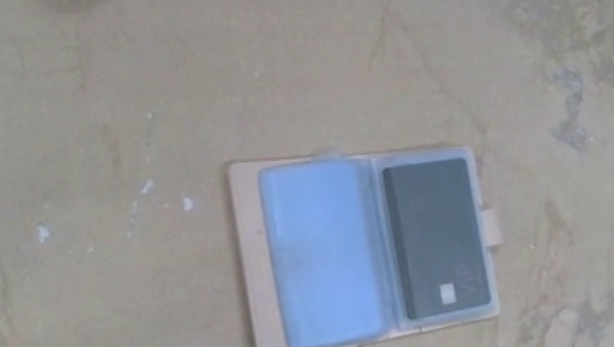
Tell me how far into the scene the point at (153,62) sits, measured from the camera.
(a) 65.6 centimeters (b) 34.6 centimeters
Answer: b
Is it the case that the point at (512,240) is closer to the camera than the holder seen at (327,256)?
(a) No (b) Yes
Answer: a
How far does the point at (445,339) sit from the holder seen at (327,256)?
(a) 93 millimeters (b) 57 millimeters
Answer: a
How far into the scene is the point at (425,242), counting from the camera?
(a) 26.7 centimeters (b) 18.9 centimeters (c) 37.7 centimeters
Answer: c
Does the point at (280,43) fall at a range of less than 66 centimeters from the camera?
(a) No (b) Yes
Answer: b
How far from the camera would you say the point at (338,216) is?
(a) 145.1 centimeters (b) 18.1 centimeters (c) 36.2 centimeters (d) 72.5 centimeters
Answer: c
